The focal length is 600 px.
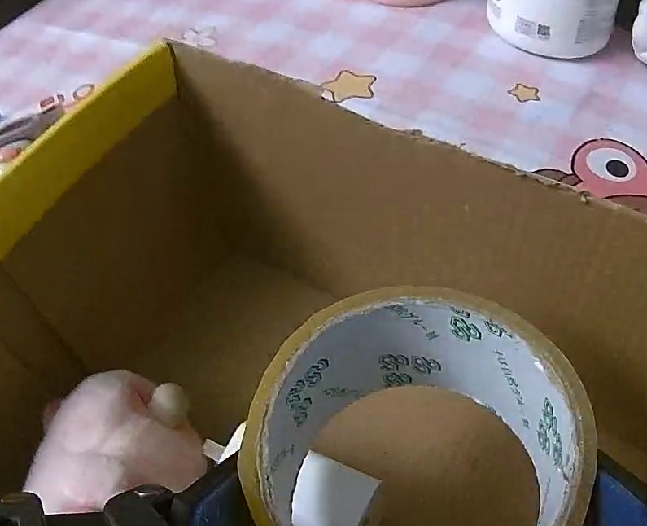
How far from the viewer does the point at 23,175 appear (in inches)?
7.36

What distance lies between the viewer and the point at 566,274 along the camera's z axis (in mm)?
175

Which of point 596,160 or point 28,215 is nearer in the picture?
point 28,215

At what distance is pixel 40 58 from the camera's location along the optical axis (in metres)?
0.468

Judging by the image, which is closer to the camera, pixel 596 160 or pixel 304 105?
pixel 304 105

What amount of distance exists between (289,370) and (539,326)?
0.109 meters

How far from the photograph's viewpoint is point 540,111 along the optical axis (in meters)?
0.354

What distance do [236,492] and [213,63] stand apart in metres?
0.151

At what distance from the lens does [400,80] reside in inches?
15.05

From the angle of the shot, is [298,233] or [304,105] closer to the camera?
[304,105]

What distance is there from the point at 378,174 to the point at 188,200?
0.340 ft

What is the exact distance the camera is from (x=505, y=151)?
33.4 centimetres

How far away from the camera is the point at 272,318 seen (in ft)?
0.910

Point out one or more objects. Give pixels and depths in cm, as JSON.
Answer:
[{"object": "pink plush toy", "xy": [111, 443], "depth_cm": 18.0}, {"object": "small white roll", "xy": [335, 508], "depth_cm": 18.5}, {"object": "open cardboard box", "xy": [437, 199], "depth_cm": 18.9}]

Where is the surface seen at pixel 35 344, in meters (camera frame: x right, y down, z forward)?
(-0.114, 0.029, 0.220)

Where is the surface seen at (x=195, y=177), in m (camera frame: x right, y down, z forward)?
(-0.057, -0.038, 0.264)

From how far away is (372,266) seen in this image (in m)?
0.238

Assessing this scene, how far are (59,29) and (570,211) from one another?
0.503 meters
